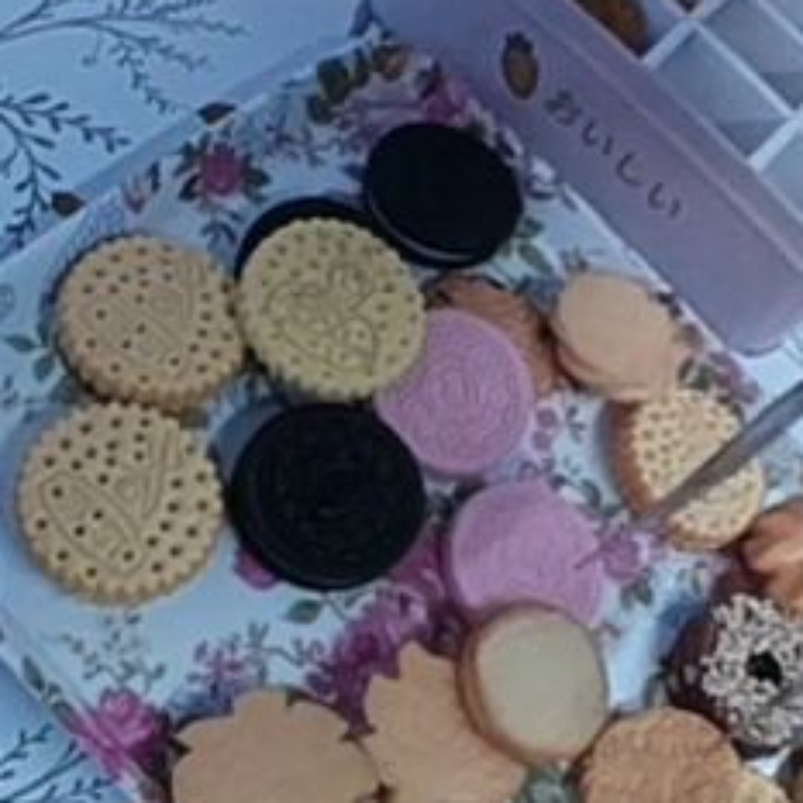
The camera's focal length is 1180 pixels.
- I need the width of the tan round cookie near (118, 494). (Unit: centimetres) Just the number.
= 4.6
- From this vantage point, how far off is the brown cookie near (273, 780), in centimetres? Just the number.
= 24.8
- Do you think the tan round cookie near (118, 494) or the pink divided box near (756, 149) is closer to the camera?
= tan round cookie
